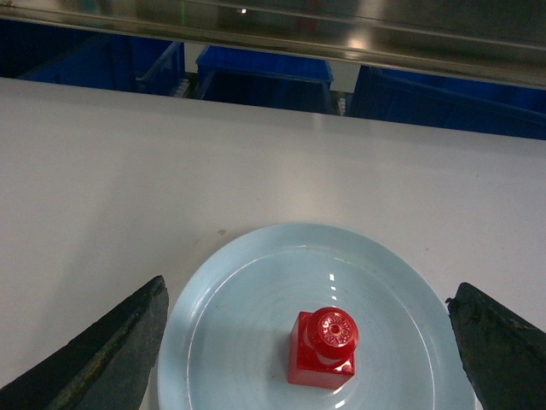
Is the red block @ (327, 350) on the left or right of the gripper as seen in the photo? Right
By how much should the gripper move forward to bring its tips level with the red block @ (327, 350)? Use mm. ~32 millimeters
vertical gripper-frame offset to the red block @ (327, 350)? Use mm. 69 millimeters down
